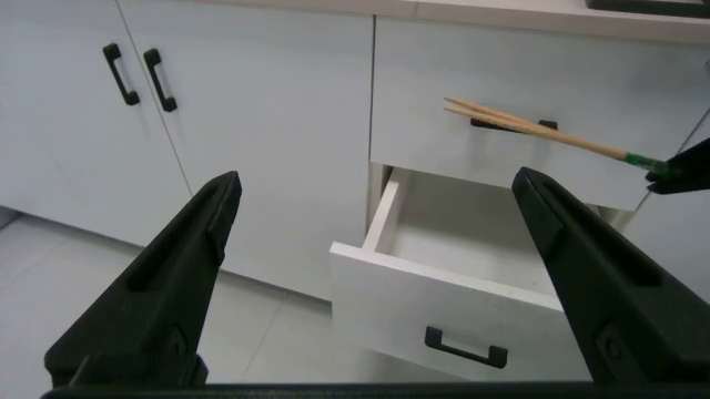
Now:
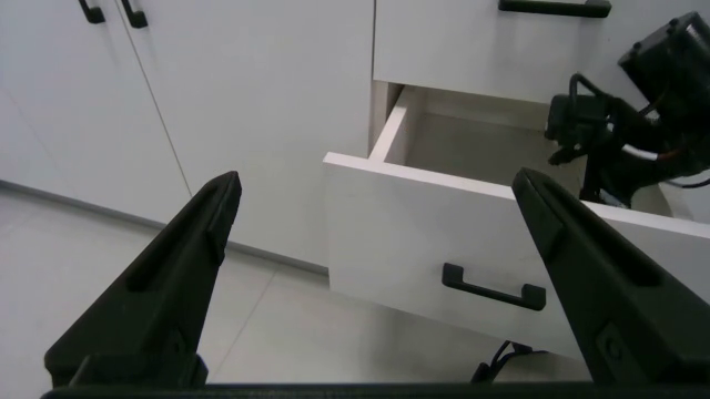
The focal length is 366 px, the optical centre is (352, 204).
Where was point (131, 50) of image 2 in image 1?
[161, 125]
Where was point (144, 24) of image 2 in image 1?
[174, 108]
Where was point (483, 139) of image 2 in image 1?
[467, 193]
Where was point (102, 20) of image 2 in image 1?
[137, 101]
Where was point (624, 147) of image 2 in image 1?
hidden
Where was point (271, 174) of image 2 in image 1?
[281, 226]
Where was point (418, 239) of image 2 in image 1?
[405, 311]
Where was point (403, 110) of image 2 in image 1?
[396, 184]
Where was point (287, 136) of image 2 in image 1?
[296, 199]
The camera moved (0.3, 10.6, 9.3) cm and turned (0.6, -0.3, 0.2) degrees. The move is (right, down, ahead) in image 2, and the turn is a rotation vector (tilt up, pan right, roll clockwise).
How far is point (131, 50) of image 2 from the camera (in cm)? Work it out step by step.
Match in image 1: (161, 125)
Lens distortion: small
Without the rotation = (161, 125) rotated by (-0.6, 0.3, -0.2) degrees = (164, 130)
Disparity in y = 130 - 50 = 80 px
Pixels from centre = 130 - 204 = -74 px
Depth = (focal length * move down - pixels from centre * move ahead) / disparity = (366 * 10.6 - (-74) * 9.3) / 80 = (3879.6 - (-688.2)) / 80 = 4567.8 / 80 = 57.1 cm
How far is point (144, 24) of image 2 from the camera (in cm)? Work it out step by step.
Match in image 1: (174, 108)
Lens distortion: small
Without the rotation = (174, 108) rotated by (-0.6, 0.3, -0.2) degrees = (177, 113)
Disparity in y = 113 - 24 = 89 px
Pixels from centre = 113 - 204 = -91 px
Depth = (focal length * move down - pixels from centre * move ahead) / disparity = (366 * 10.6 - (-91) * 9.3) / 89 = (3879.6 - (-846.3)) / 89 = 4725.9 / 89 = 53.1 cm
